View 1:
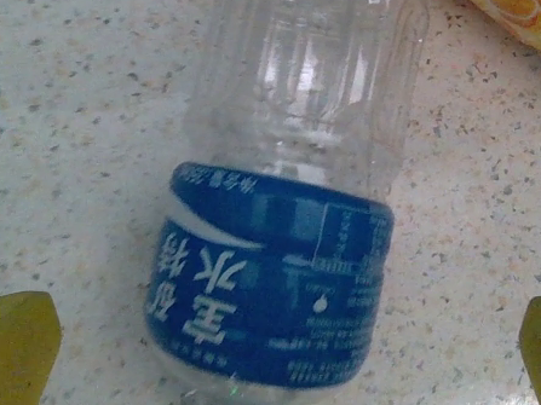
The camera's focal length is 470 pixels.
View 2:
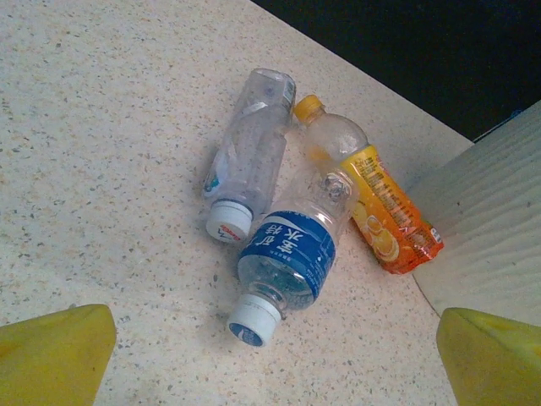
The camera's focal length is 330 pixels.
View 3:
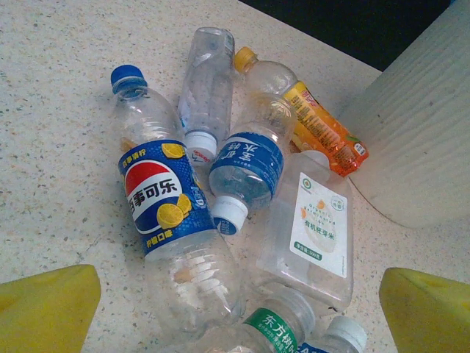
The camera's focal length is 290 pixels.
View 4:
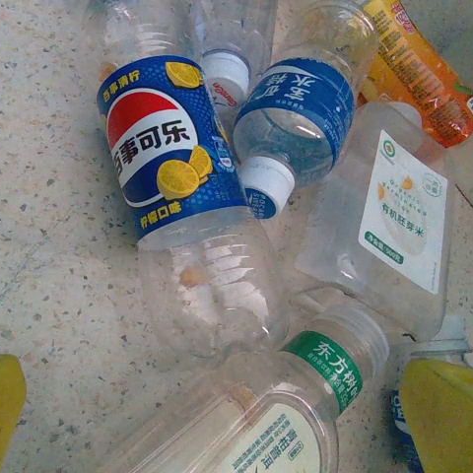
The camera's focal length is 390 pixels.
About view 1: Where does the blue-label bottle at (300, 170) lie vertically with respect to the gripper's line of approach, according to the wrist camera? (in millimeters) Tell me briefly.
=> 18 mm up in the tool frame.
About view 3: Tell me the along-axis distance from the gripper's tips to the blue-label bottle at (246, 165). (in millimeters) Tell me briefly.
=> Around 153 mm forward.
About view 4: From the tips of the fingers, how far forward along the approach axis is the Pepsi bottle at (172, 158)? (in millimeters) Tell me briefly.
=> 93 mm.
